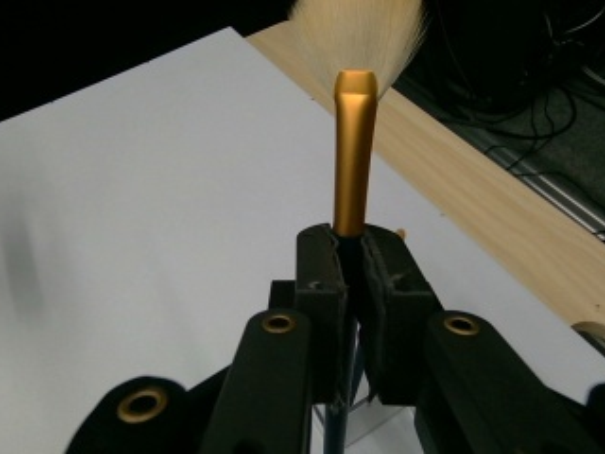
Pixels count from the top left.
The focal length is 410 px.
Which is closer to where the photo was taken from, the surface at column 16, row 430 or the surface at column 490, row 131?
The surface at column 16, row 430

The surface at column 426, row 275 further away than the surface at column 42, row 133?
No

What's the camera's distance to the surface at column 165, row 322? Measure in cm. Roughly is fine.
32 cm

Is the camera more than 17 cm away from the surface at column 229, row 220?
Yes

The surface at column 31, row 229 is how far from the camera? Measure in cm. Roughly is fine.
39 cm

how far away is the surface at column 16, row 430 from the surface at column 426, row 275
Measure in cm. Roughly is fine.
31 cm

